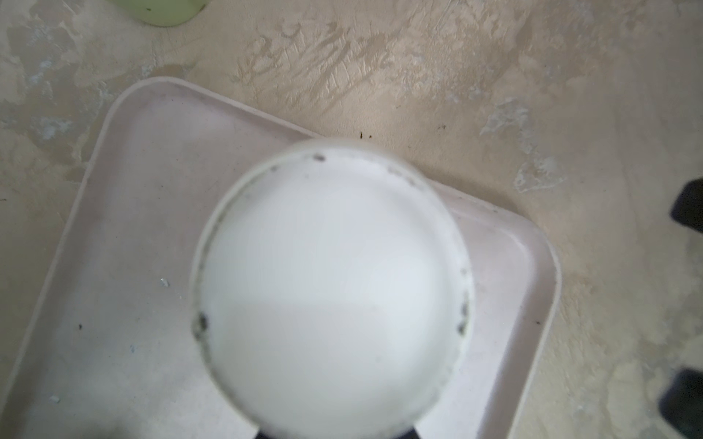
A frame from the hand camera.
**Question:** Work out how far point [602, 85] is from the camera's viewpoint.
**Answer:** In this image, the depth of point [602, 85] is roughly 15.1 centimetres.

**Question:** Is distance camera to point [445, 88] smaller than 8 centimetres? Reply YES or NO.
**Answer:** NO

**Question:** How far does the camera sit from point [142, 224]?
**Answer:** The estimated depth of point [142, 224] from the camera is 15.0 centimetres.

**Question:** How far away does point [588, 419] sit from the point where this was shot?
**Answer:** The estimated depth of point [588, 419] from the camera is 14.6 centimetres.

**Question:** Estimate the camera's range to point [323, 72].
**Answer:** Point [323, 72] appears at a camera distance of 15.4 centimetres.

